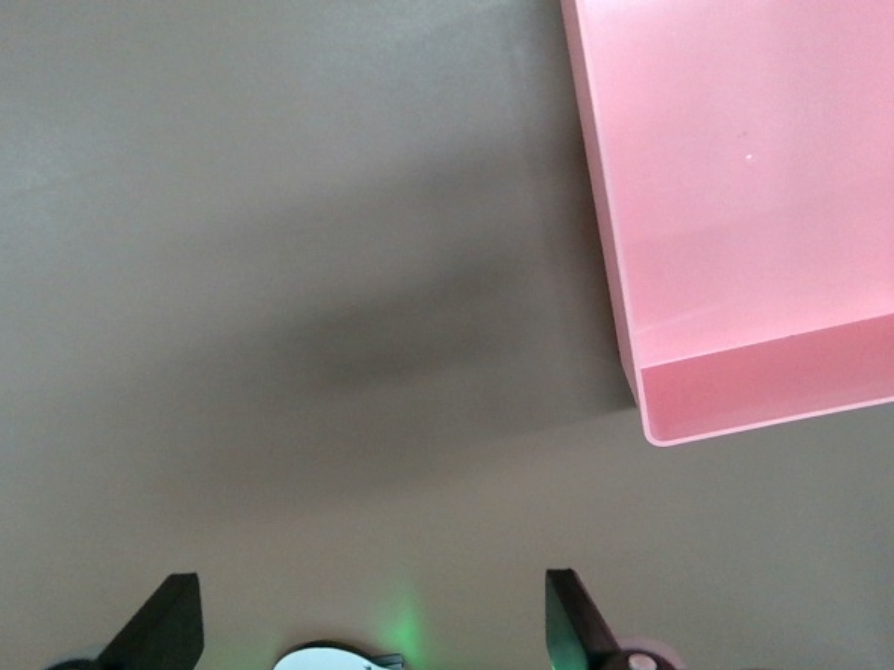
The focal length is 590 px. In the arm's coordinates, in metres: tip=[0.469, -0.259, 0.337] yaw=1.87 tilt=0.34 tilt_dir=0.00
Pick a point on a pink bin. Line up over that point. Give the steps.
Pink bin: pixel (737, 116)
Going straight down, the gripper lands at: (438, 258)
Offset right in the picture ≈ 0.209 m
Offset up in the picture ≈ 0.105 m
Picture right, in the arm's axes = (cos(yaw), sin(yaw)) = (cos(1.87), sin(1.87)) = (-0.295, 0.956)
Picture up, in the arm's axes = (-sin(yaw), cos(yaw)) = (-0.956, -0.295)
Move = offset right × picture right + offset up × picture up = 0.209 × (-0.295, 0.956) + 0.105 × (-0.956, -0.295) = (-0.162, 0.169) m
Target = tip + move = (0.469, -0.259) + (-0.162, 0.169) = (0.307, -0.090) m
Distance to move = √((-0.162)² + 0.169²) = 0.234 m
Lined up before moving (within 0.02 m)? 0.234 ≥ 0.02, so no
